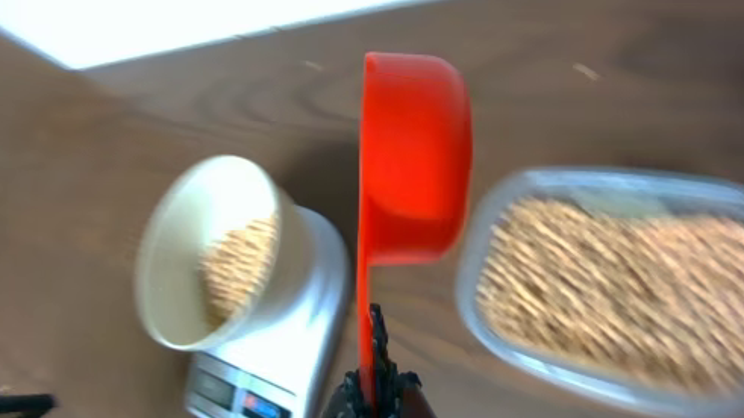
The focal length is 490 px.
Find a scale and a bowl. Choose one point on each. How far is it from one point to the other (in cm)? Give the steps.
Scale: at (253, 376), depth ≈ 44.9 cm
Bowl: at (620, 193), depth ≈ 27.3 cm
Offset across the image ≈ 28.5 cm
Depth offset = 44.9 - 27.3 = 17.6 cm
Straight-line distance = √(offset across the image² + depth offset²) = √(28.5² + 17.6²) = 33.5 cm
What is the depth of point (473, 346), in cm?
36.4
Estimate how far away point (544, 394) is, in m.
0.327
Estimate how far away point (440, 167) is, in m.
0.106
